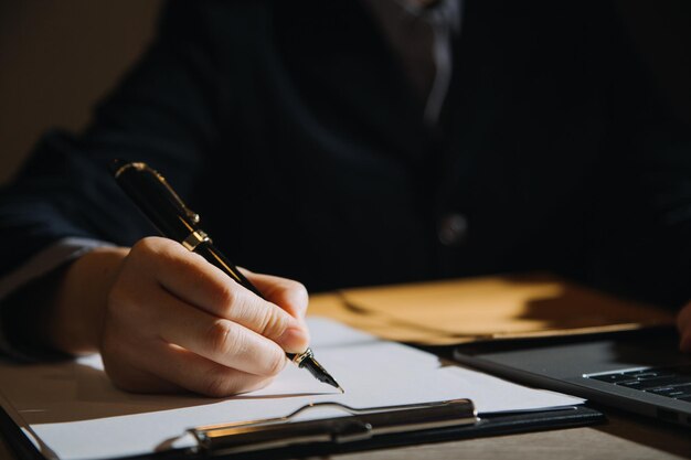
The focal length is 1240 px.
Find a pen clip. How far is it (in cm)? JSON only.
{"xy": [165, 184], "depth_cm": 55.0}
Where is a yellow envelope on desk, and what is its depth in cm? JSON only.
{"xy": [486, 311], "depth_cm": 66.7}
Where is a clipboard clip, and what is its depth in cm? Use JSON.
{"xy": [331, 426], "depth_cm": 44.1}
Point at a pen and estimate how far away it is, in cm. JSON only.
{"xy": [191, 235], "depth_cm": 53.4}
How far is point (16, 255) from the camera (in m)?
0.617
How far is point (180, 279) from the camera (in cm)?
50.0
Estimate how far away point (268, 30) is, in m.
0.914
